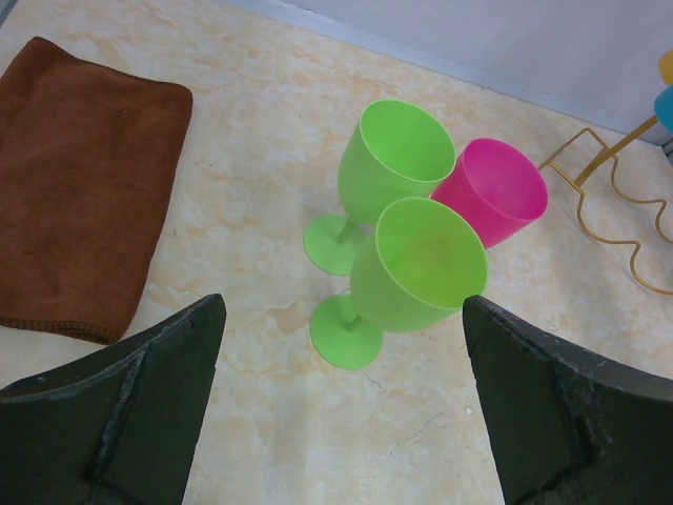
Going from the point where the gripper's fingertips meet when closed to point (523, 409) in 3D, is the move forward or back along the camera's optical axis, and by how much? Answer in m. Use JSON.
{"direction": "back", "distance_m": 0.050}

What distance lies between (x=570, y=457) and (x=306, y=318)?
324mm

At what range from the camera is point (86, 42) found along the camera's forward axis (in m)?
0.46

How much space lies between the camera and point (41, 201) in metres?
0.34

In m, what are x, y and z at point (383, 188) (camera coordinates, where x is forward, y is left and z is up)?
(0.304, -0.031, 0.047)

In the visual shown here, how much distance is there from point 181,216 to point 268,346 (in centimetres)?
15.3

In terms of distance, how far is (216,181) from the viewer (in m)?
0.43

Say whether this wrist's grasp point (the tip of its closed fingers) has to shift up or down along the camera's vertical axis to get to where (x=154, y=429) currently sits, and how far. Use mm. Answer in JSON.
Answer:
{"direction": "down", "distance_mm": 22}

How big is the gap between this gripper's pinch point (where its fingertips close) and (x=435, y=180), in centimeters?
17.7

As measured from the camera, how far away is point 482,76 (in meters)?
0.72

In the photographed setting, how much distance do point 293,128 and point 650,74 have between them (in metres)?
0.68

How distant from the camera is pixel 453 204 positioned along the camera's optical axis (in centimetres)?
33.4

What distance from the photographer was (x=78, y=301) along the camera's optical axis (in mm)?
315

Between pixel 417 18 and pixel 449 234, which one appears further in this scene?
pixel 417 18

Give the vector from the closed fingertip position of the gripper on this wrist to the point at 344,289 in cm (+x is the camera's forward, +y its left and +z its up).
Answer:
(27.2, -0.2, -1.8)

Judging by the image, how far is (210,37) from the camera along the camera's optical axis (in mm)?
534

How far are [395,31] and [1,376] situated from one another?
26.28 inches

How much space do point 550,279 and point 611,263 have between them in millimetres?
139

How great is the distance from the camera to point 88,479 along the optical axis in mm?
72

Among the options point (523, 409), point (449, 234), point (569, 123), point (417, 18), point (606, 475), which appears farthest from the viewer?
point (569, 123)

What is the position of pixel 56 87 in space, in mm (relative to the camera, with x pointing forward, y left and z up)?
(398, 280, 162)

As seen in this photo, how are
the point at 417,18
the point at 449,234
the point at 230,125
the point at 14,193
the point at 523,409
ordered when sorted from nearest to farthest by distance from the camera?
1. the point at 523,409
2. the point at 449,234
3. the point at 14,193
4. the point at 230,125
5. the point at 417,18

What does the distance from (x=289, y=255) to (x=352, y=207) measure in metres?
0.11

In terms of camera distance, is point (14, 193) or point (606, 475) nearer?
point (606, 475)

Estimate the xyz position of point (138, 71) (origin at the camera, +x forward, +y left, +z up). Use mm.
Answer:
(466, 233, 209)

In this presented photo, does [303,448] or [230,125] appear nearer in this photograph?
[303,448]

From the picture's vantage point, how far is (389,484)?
346mm
